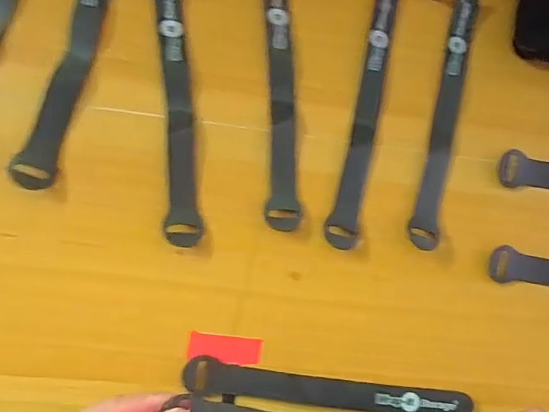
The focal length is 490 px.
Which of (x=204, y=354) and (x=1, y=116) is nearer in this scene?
(x=204, y=354)

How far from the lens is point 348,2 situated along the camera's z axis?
1.216 ft

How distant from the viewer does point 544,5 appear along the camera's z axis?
1.693ft

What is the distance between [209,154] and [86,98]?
0.093 m

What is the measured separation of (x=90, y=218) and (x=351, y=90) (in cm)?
20.2

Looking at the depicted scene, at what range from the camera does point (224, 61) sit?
1.209 ft

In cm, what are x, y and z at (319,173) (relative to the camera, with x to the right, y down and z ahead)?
(3.3, -2.2, 34.9)

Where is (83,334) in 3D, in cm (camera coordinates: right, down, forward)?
(-12.7, 8.9, 34.4)

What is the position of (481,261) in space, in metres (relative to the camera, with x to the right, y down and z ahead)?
(0.149, 0.039, 0.330)

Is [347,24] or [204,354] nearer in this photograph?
[204,354]

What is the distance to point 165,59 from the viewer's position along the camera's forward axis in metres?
0.370

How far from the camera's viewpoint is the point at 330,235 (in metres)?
0.339

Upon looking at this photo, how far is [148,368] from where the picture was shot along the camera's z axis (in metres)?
0.338

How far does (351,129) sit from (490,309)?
164 mm

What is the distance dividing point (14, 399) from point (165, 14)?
11.13 inches

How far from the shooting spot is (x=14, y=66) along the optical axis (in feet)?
1.235

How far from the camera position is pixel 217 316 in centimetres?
33.7

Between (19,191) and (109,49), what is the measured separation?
0.379 ft

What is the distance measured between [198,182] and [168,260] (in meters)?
0.057

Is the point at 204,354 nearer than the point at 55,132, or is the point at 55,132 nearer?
the point at 204,354

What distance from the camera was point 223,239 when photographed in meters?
0.345
